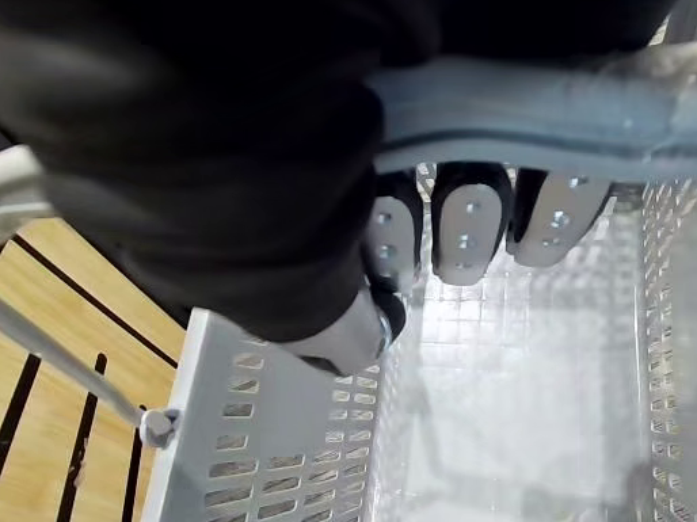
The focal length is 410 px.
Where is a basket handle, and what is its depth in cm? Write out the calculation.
Pixel: (617, 99)
Opposite edges: (602, 67), (611, 179)
Apparent size = √((611 - 602)² + (179 - 67)²) = 112 px
True size ≈ 1.7 cm
Distance = focal length × true size / apparent size = 410 × 1.7 / 112 = 6.2 cm
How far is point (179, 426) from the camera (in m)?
0.193
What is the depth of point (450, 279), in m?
0.109
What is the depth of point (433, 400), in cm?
34.2
